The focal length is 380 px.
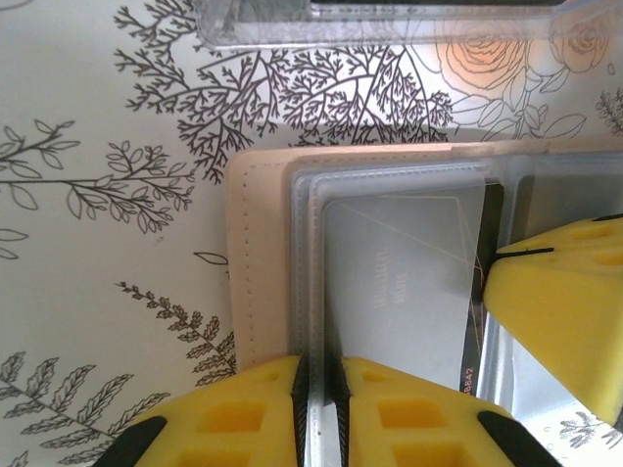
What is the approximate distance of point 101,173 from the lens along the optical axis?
73 millimetres

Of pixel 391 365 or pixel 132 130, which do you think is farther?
pixel 391 365

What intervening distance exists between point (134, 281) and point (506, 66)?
0.371 ft

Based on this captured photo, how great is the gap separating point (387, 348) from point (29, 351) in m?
0.079

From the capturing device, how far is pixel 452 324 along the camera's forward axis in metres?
0.106

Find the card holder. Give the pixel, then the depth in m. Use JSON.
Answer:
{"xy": [254, 254], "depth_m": 0.081}

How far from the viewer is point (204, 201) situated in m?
0.082

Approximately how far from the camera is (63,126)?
6.9cm

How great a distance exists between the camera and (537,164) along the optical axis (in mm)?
111

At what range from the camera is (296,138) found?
87mm

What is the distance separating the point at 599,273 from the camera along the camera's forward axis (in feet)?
0.263

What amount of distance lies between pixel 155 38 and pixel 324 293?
0.202 ft

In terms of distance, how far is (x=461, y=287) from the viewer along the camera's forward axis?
10.5 centimetres

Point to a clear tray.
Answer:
[321,32]

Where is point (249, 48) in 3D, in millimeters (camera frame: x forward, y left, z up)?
(79, 13, 38)

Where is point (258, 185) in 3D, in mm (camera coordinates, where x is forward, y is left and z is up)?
(78, 11, 10)

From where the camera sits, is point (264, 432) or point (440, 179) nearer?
point (264, 432)

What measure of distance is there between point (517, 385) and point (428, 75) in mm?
105

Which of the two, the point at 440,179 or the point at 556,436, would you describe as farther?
the point at 556,436
